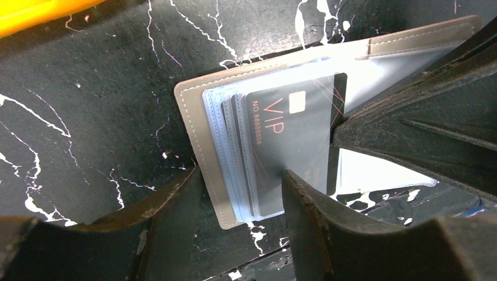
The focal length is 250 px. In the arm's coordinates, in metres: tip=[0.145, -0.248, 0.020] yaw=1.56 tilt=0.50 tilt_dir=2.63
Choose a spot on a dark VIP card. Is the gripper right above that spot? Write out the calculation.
Dark VIP card: at (294, 111)
Going straight down, the gripper lands at: (239, 173)
Gap right in the image ≈ 0.028 m
Gap up in the image ≈ 0.037 m
Image right, in the arm's axes = (cos(yaw), sin(yaw)) = (cos(1.56), sin(1.56)) = (0.011, 1.000)
Image up, in the arm's axes = (-sin(yaw), cos(yaw)) = (-1.000, 0.011)
Move = gap right × image right + gap up × image up = 0.028 × (0.011, 1.000) + 0.037 × (-1.000, 0.011) = (-0.037, 0.028) m
Target = tip + move = (0.145, -0.248) + (-0.037, 0.028) = (0.108, -0.220) m
Distance to move = √((-0.037)² + 0.028²) = 0.046 m
Lined up (within 0.02 m)? 0.046 ≥ 0.02, so no
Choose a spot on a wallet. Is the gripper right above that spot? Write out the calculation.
Wallet: at (263, 109)
Going straight down, the gripper lands at: (239, 173)
Gap right in the image ≈ 0.011 m
Gap up in the image ≈ 0.040 m
Image right, in the arm's axes = (cos(yaw), sin(yaw)) = (cos(1.56), sin(1.56)) = (0.011, 1.000)
Image up, in the arm's axes = (-sin(yaw), cos(yaw)) = (-1.000, 0.011)
Move = gap right × image right + gap up × image up = 0.011 × (0.011, 1.000) + 0.040 × (-1.000, 0.011) = (-0.040, 0.011) m
Target = tip + move = (0.145, -0.248) + (-0.040, 0.011) = (0.105, -0.237) m
Distance to move = √((-0.040)² + 0.011²) = 0.041 m
Lined up (within 0.02 m)? 0.041 ≥ 0.02, so no
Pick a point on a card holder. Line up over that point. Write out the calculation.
Card holder: at (432, 39)
Going straight down, the gripper lands at: (239, 173)
Gap right in the image ≈ 0.103 m
Gap up in the image ≈ 0.072 m
Image right, in the arm's axes = (cos(yaw), sin(yaw)) = (cos(1.56), sin(1.56)) = (0.011, 1.000)
Image up, in the arm's axes = (-sin(yaw), cos(yaw)) = (-1.000, 0.011)
Move = gap right × image right + gap up × image up = 0.103 × (0.011, 1.000) + 0.072 × (-1.000, 0.011) = (-0.071, 0.104) m
Target = tip + move = (0.145, -0.248) + (-0.071, 0.104) = (0.074, -0.144) m
Distance to move = √((-0.071)² + 0.104²) = 0.126 m
Lined up before the move (within 0.02 m)? 0.126 ≥ 0.02, so no
